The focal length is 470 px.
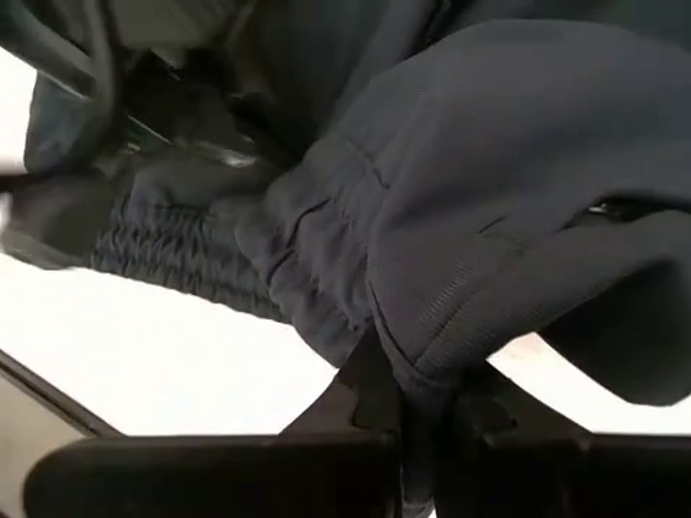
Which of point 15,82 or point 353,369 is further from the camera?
point 15,82

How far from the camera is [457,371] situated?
75 mm

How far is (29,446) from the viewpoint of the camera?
37.7 centimetres

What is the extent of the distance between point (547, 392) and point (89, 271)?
29.9 centimetres

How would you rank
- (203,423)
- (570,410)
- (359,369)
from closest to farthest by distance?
(359,369) → (570,410) → (203,423)

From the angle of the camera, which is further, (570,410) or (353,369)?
(570,410)

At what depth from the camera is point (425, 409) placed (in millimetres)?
76

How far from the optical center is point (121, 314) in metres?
0.32

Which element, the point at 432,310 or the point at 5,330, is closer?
the point at 432,310

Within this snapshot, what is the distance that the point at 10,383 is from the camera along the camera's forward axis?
0.38m

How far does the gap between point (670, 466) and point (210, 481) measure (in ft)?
0.11

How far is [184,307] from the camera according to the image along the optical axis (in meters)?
0.30

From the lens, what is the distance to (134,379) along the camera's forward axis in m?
0.32

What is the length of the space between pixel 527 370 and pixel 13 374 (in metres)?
0.38

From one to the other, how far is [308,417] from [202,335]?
25.2cm

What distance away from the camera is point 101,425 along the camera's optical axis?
34.0 cm

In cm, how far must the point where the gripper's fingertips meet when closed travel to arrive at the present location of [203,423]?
23.9

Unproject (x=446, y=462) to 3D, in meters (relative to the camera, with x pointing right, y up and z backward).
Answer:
(0.016, -0.032, -0.074)

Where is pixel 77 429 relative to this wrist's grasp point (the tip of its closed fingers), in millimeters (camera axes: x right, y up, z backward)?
(-213, -108, -242)

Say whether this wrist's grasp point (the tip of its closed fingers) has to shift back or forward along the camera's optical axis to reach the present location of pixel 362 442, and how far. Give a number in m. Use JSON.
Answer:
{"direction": "back", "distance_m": 0.073}

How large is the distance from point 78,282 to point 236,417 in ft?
0.50

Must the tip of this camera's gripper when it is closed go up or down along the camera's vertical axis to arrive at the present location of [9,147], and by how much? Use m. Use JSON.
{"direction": "up", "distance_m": 0.100}

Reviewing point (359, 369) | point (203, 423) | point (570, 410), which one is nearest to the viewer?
point (359, 369)

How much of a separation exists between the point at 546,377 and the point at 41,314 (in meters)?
0.35

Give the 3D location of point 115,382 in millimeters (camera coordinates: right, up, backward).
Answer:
(-161, -86, -331)

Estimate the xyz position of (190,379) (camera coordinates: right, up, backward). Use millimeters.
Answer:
(-100, -78, -305)

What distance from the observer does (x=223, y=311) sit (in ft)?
0.95
